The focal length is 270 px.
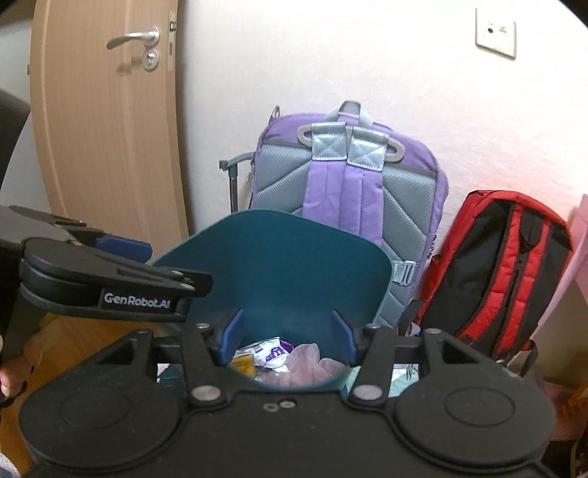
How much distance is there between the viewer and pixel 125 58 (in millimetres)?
489

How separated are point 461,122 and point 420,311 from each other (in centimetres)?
37.1

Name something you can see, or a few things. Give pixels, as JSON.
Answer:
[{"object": "carton", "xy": [244, 363]}, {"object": "pink net", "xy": [309, 362]}]

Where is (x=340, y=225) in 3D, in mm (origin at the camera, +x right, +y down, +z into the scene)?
(75, -34, 391)

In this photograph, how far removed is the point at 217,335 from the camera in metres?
0.10

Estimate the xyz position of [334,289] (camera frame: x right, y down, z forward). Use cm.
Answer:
(6.5, 5.7, 38.2)

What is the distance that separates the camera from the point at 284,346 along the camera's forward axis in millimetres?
471

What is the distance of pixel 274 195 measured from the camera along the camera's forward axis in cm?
43.8

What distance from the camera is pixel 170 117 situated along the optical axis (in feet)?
1.91

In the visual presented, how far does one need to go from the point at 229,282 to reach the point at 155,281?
0.28 metres

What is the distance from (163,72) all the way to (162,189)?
320 mm

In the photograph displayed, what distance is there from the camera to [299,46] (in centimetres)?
45.3

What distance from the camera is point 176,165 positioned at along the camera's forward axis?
66.1cm

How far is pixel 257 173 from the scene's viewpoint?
0.44 meters

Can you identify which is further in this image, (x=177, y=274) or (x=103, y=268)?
(x=177, y=274)

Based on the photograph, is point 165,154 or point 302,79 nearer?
point 302,79

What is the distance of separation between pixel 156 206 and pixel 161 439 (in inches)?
31.21

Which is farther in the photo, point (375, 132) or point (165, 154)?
point (165, 154)
